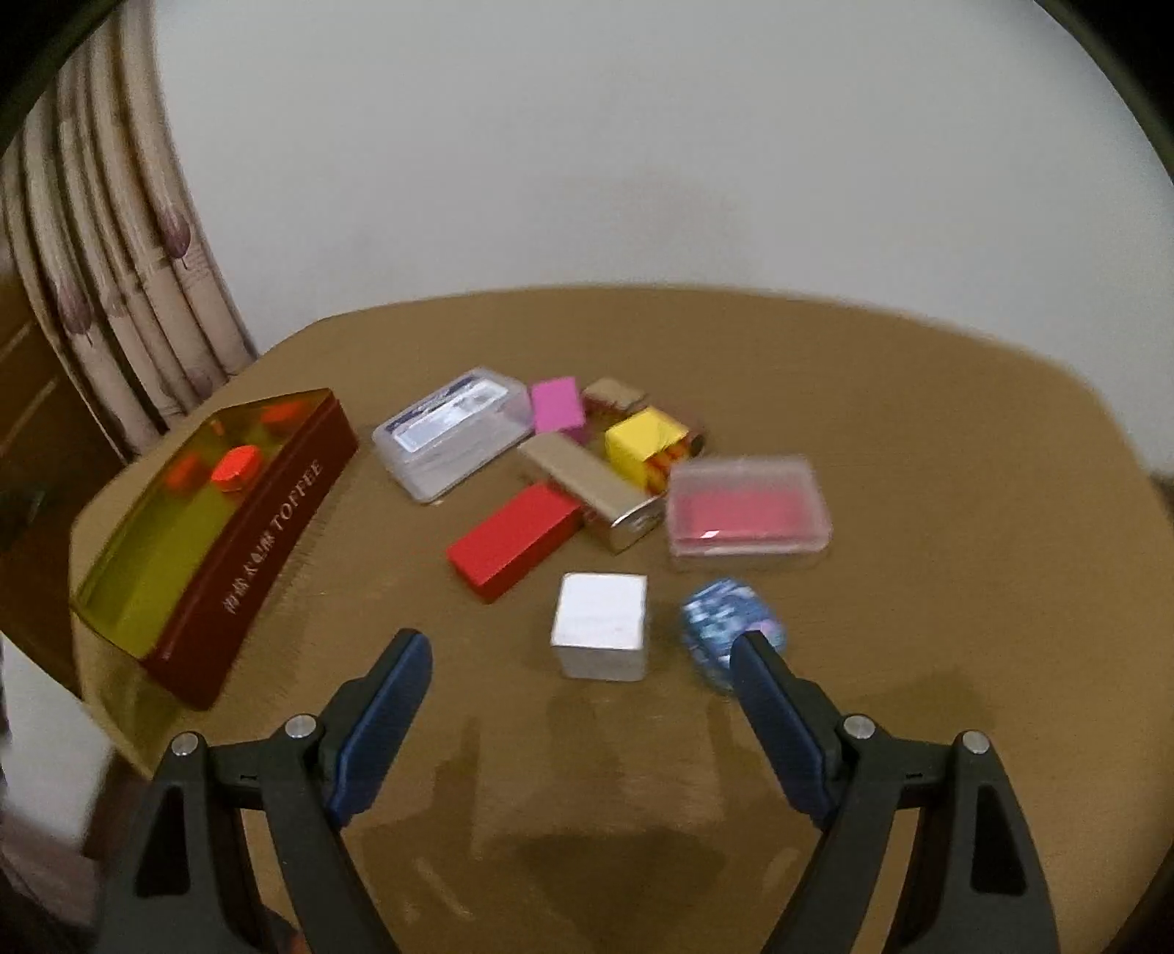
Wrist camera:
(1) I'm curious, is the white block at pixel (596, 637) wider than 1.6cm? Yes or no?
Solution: yes
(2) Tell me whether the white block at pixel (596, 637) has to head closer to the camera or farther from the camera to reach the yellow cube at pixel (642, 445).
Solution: farther
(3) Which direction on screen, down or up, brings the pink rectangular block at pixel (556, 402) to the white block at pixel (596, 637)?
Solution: down
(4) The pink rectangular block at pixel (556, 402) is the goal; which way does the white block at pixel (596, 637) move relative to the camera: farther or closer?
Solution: farther
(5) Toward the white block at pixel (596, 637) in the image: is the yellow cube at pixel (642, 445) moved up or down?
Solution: down
